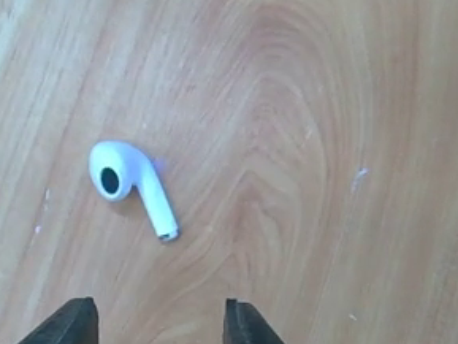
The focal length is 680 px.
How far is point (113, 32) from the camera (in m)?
0.192
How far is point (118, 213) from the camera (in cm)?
19.0
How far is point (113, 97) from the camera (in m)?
0.191
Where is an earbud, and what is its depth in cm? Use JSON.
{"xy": [122, 172], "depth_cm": 17.6}
